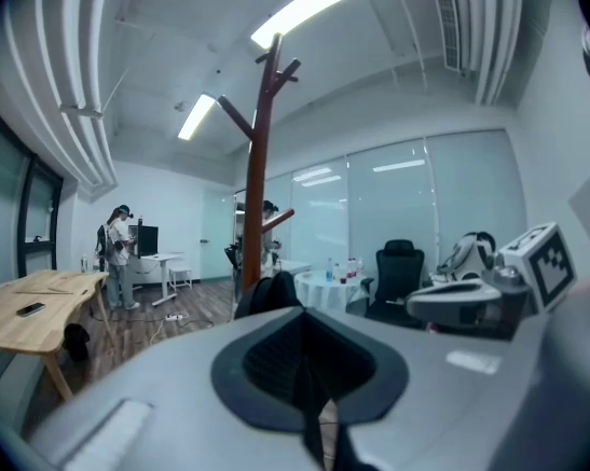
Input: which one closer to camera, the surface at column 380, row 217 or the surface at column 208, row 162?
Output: surface at column 380, row 217
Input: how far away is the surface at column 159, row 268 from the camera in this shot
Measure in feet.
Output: 9.1
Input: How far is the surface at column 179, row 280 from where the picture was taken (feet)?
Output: 10.7
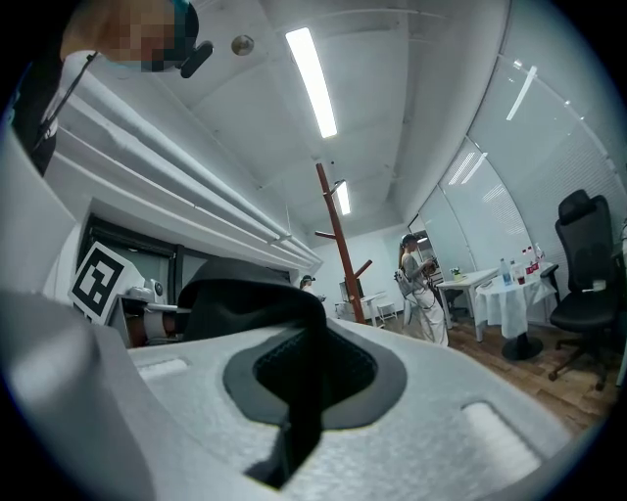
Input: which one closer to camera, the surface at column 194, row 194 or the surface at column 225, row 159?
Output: surface at column 194, row 194
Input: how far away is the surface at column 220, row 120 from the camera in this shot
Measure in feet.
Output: 4.8
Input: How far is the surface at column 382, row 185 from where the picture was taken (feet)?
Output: 12.2
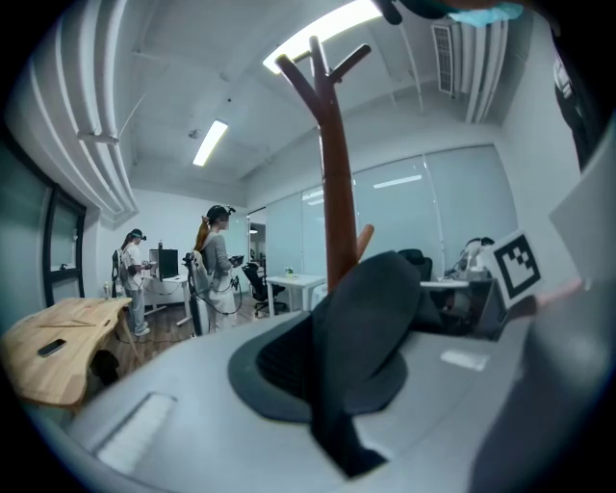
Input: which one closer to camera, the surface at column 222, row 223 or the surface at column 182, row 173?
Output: surface at column 222, row 223
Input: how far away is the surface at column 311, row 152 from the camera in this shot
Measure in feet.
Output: 9.0
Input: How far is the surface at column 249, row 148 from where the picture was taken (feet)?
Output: 9.2
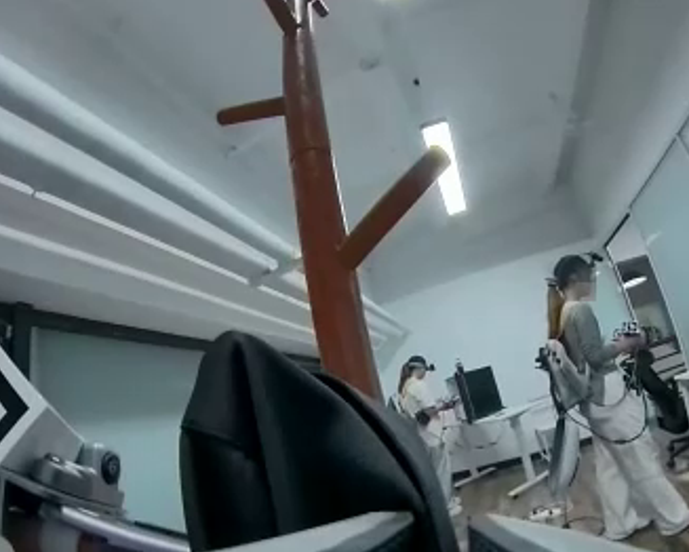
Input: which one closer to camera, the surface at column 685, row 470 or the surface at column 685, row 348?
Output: surface at column 685, row 470
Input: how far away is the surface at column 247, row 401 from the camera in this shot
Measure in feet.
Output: 0.4
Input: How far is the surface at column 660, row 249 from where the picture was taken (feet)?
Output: 6.8
